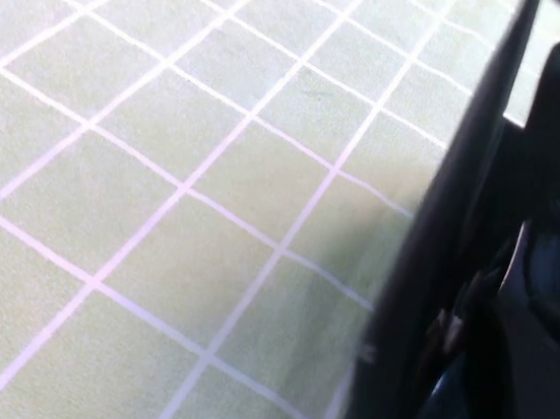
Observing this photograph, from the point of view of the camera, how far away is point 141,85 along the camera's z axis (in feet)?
0.760

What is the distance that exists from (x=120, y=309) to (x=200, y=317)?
2.3 cm

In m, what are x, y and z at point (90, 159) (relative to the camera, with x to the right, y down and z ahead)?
(-0.063, -0.017, 0.205)

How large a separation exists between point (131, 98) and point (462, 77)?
162 millimetres

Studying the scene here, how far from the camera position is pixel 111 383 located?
0.163 metres

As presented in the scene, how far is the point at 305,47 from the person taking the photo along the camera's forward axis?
0.276 metres

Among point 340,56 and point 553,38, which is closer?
point 340,56

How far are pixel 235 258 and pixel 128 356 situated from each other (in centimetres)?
4.7

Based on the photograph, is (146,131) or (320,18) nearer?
(146,131)

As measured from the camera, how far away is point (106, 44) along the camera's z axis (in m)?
0.239

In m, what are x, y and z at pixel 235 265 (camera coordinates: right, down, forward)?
(-0.014, 0.018, 0.197)

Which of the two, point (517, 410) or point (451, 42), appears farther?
point (451, 42)

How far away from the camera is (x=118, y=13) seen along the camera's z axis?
25.2cm

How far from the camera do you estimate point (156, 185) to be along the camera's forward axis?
0.677 ft

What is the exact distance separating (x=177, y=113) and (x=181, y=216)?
0.047 metres

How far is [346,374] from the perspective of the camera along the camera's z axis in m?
0.185

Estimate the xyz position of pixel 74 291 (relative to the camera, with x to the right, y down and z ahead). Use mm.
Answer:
(-58, 23, 176)

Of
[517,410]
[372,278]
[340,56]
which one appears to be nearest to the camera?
[517,410]

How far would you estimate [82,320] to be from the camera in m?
0.172

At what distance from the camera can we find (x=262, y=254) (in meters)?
0.203

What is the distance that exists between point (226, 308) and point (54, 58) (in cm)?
11.5

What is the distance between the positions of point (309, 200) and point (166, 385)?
0.282 ft

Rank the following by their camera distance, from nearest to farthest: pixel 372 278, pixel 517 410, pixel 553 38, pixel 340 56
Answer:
1. pixel 517 410
2. pixel 372 278
3. pixel 340 56
4. pixel 553 38
